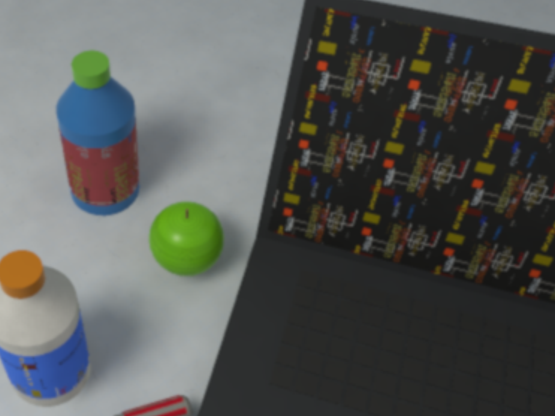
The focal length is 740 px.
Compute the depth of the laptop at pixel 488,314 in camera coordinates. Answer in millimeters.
639

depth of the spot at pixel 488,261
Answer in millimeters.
632

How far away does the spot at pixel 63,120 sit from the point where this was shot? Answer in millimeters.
591

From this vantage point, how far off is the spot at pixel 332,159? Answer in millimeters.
607

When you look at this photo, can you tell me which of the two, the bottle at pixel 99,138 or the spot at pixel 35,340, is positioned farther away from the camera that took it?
bottle at pixel 99,138

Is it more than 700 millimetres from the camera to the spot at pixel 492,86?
No

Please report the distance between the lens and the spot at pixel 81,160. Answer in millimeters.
613

